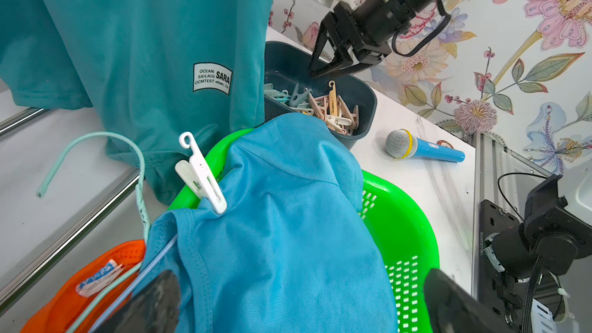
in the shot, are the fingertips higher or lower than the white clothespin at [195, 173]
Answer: Lower.
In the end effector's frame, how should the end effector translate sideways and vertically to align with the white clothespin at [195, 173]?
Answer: 9.4 cm left, then 3.4 cm down.
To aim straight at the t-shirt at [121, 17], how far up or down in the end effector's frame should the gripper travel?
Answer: 8.0 cm up.
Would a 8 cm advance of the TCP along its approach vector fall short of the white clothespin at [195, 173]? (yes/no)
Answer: Yes.
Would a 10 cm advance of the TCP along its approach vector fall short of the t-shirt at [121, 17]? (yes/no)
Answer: Yes.
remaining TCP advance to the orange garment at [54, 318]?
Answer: ~2.6 cm.
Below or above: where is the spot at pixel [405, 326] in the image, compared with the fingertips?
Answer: Below.
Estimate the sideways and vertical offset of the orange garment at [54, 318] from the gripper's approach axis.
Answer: 14.6 cm left, then 6.5 cm down.
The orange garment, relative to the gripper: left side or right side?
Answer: Left.
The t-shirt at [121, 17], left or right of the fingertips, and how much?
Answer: 18.0 cm left.
